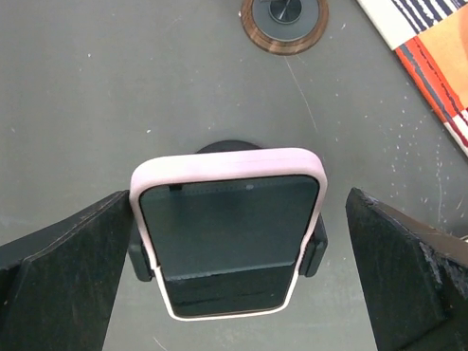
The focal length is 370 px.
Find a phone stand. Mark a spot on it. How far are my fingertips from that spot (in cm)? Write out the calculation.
Where the fingertips would meet: pixel (238, 200), depth: about 14.9 cm
Phone stand: pixel (286, 26), depth: about 39.0 cm
Ahead = object depth - fingertip depth = 39.0 - 14.9 = 24.1 cm
Right of the fingertips: about 5.2 cm
Down from the fingertips: about -15.2 cm
Straight-line distance = sqrt(ahead^2 + right^2 + down^2) = sqrt(24.1^2 + 5.2^2 + (-15.2)^2) = 29.0 cm
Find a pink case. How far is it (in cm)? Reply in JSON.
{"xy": [265, 161], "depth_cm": 13.3}
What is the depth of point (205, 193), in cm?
13.6
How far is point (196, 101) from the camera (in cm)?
39.1
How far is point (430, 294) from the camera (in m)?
0.083
